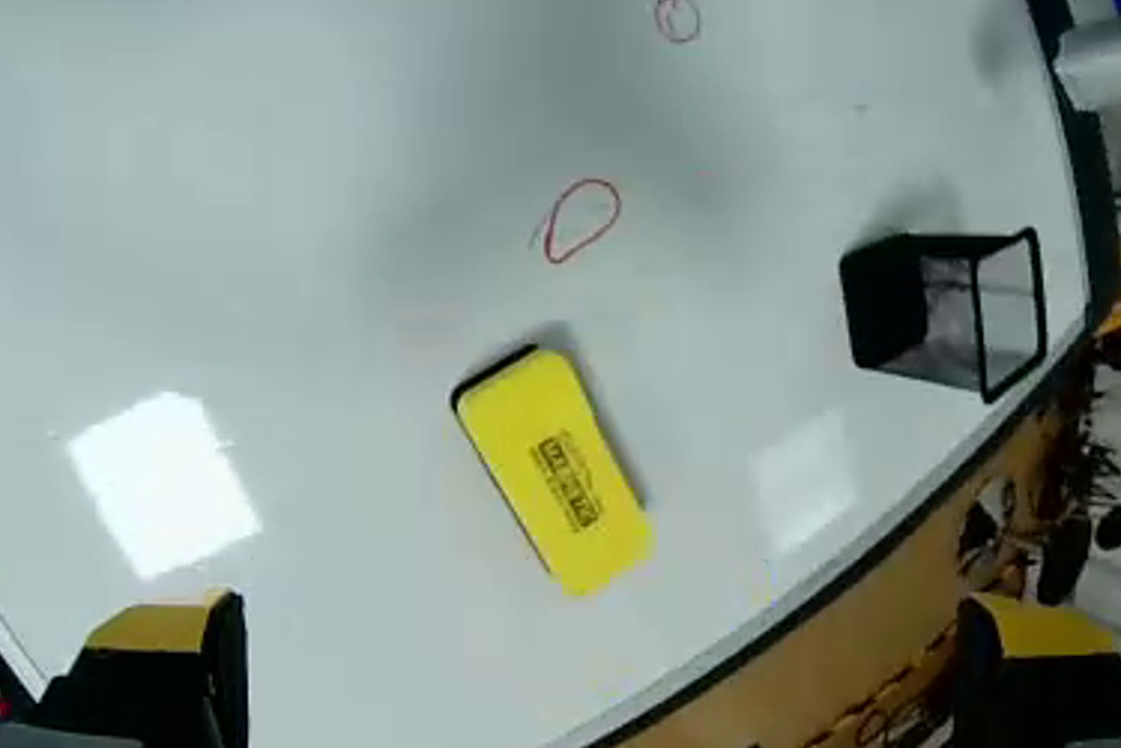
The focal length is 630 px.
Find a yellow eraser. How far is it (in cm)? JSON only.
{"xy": [530, 417], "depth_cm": 25.0}
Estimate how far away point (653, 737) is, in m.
1.328
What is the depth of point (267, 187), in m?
0.224
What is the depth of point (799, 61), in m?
0.326
